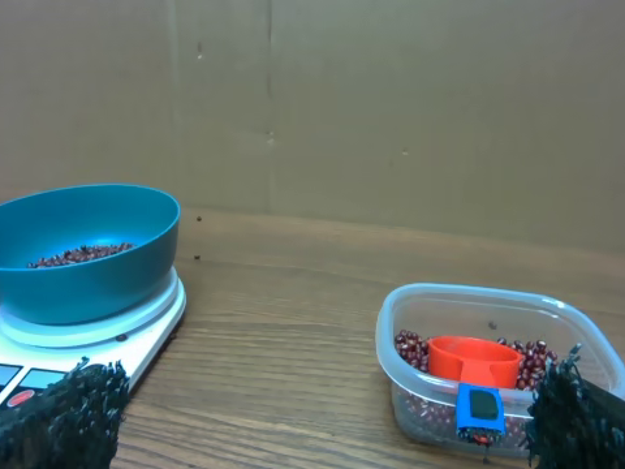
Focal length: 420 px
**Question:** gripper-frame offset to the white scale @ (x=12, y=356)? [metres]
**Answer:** left 0.244 m, down 0.145 m, forward 0.175 m

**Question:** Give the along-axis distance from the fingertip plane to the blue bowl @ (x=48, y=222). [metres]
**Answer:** 0.297 m

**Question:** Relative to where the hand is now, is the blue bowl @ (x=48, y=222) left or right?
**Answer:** left

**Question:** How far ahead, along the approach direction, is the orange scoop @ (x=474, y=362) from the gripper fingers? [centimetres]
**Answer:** 14.0 cm

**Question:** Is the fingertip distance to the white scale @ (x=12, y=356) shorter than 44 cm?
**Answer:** yes

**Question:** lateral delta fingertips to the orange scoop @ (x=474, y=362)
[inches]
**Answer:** right 3.5 in

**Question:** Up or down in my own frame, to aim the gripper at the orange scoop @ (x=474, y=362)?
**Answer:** down

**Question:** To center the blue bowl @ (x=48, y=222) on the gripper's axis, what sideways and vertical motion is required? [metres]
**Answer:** left 0.275 m, down 0.087 m

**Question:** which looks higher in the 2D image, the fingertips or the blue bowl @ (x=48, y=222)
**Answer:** the blue bowl @ (x=48, y=222)

